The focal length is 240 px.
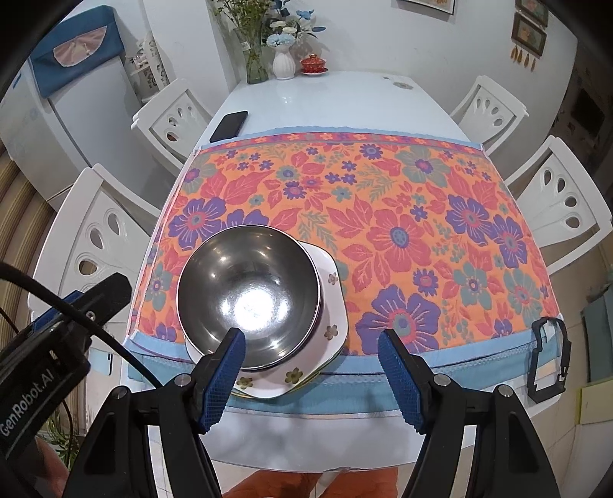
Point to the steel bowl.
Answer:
(249, 287)

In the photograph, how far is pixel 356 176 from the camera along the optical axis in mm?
398

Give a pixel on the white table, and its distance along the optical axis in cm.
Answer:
(326, 104), 56.9 cm

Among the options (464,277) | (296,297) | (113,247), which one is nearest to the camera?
(296,297)

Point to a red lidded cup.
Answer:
(313, 63)

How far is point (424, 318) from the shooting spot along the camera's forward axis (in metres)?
0.278

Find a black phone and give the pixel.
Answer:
[229,125]

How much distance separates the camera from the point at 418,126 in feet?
1.639

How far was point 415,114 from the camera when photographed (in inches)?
21.18

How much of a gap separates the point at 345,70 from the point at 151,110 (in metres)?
0.821

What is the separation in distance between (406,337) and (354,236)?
0.530 ft

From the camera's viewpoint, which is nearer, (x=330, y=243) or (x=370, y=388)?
(x=370, y=388)

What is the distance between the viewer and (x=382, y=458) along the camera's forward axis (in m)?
0.212

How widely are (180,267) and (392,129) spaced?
560mm

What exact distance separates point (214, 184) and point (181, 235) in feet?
0.412

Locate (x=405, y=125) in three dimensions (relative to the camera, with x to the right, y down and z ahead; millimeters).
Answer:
(260, -391, 502)

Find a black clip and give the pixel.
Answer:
(548, 360)

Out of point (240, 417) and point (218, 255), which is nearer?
point (218, 255)

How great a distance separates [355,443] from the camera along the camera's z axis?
22.5cm

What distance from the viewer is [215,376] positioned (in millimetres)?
82

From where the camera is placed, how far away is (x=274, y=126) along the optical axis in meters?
0.515

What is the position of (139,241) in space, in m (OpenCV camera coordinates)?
(-0.389, -0.070, 0.440)
